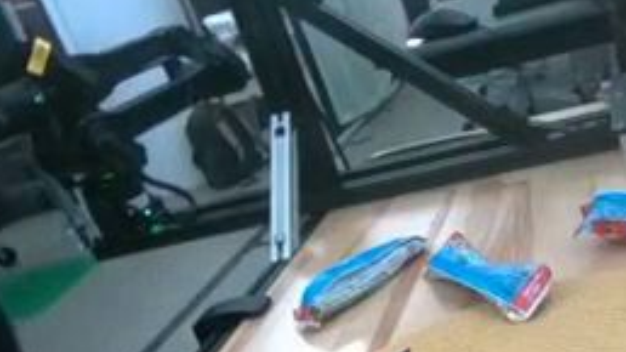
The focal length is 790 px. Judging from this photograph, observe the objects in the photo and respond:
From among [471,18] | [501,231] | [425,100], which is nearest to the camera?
[501,231]

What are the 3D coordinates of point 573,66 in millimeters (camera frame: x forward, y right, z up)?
(1178, 397, 170)

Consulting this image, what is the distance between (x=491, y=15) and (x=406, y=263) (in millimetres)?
745

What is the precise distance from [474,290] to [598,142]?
0.260 m

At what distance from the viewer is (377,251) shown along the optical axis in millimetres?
609

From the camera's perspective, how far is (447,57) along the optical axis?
1.188 metres

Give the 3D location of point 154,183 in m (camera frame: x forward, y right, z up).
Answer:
(0.944, -0.170, -0.011)

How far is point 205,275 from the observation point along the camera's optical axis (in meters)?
0.787

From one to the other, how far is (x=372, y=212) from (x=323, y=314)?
22.6cm

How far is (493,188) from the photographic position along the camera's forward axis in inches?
28.51

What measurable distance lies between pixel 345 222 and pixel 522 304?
12.94 inches

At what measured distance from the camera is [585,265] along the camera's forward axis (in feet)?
1.664

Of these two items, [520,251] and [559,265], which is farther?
[520,251]

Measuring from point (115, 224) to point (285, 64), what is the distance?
28.0cm

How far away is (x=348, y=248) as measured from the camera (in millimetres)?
701

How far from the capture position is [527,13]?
1.209 metres

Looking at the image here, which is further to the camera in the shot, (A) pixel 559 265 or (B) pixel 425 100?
(B) pixel 425 100

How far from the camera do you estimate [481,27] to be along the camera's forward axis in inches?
46.69

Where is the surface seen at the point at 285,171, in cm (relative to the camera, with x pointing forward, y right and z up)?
(77.9, -2.3, 0.3)

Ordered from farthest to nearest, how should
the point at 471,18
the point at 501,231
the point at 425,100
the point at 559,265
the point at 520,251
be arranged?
the point at 471,18 → the point at 425,100 → the point at 501,231 → the point at 520,251 → the point at 559,265

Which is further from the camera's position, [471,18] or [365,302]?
[471,18]

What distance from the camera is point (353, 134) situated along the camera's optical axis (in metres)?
0.817

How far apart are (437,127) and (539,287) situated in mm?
398
